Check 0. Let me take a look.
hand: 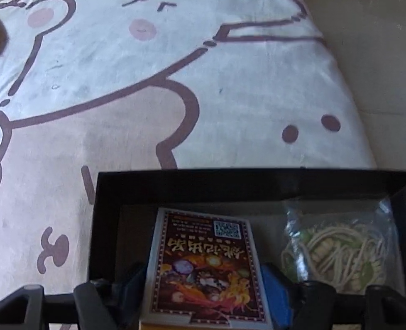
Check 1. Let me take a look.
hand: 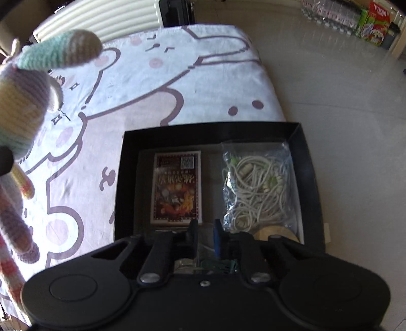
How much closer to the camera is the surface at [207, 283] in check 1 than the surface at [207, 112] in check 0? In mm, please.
185 millimetres

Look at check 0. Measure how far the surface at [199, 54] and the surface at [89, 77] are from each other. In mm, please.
About 103 millimetres

